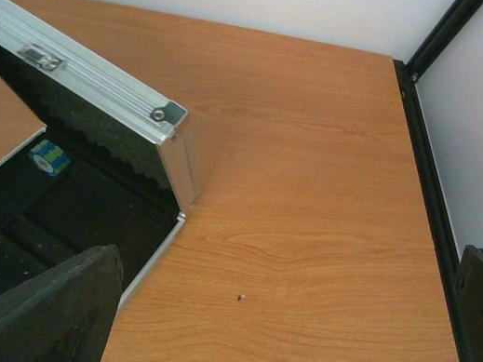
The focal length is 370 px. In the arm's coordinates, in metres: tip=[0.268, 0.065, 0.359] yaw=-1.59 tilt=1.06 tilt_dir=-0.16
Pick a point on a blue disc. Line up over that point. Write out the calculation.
Blue disc: pixel (46, 154)
Where the gripper would land: (204, 351)
Gap right in the picture ≈ -0.203 m
Gap up in the picture ≈ 0.181 m
Picture right, in the arm's axes = (cos(yaw), sin(yaw)) = (cos(-1.59), sin(-1.59)) = (-0.019, -1.000)
Picture up, in the arm's axes = (-sin(yaw), cos(yaw)) = (1.000, -0.019)
Move = gap right * picture right + gap up * picture up = -0.203 * (-0.019, -1.000) + 0.181 * (1.000, -0.019) = (0.185, 0.200) m
Goal = tip + move = (0.268, 0.065) + (0.185, 0.200) = (0.453, 0.265) m
Length of the move = sqrt(0.185^2 + 0.200^2) = 0.272 m
Lined up before moving (within 0.02 m)? 0.272 >= 0.02, so no
